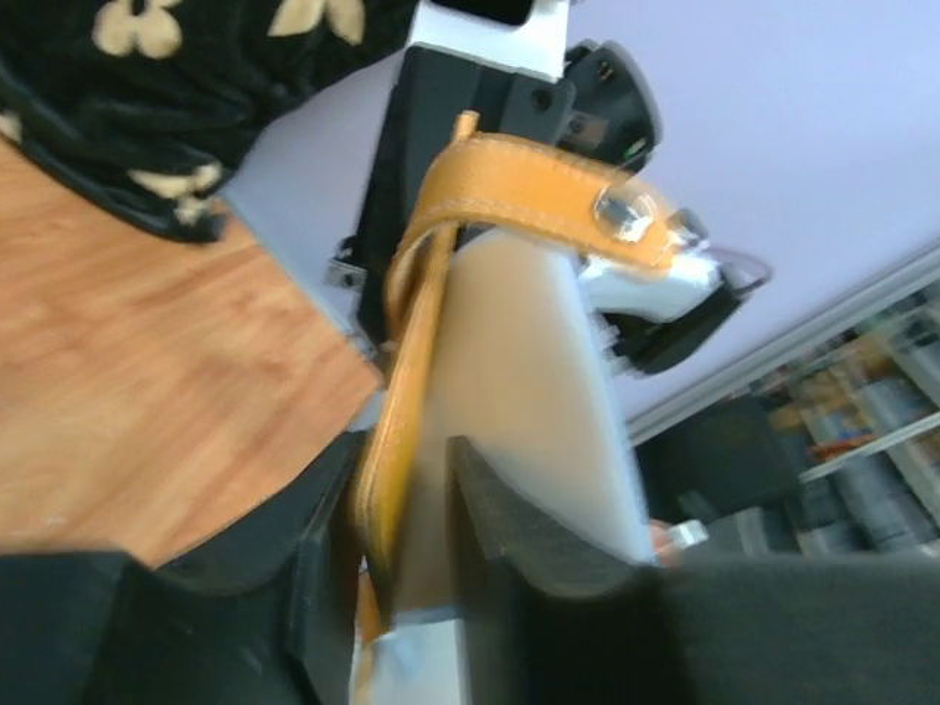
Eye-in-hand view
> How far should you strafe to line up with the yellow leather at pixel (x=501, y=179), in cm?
2.0 cm to the right
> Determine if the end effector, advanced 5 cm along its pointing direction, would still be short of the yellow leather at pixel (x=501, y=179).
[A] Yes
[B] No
[B]
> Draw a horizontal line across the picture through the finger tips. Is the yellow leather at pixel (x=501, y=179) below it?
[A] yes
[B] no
[B]
